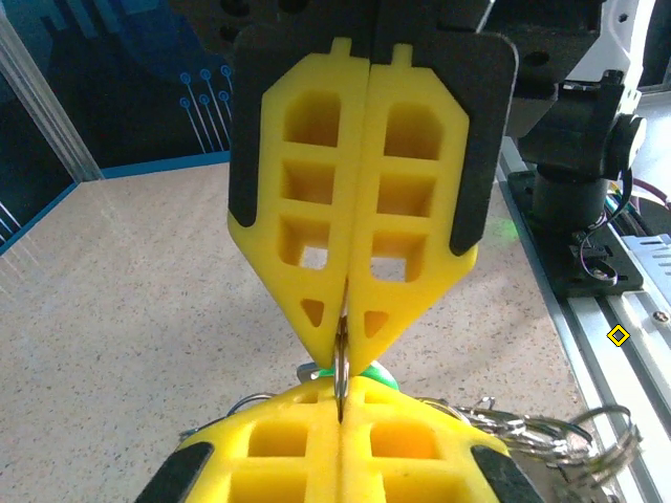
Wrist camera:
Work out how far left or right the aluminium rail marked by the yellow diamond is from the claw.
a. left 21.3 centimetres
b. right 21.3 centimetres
b

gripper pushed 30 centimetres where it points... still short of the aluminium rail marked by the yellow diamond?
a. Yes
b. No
b

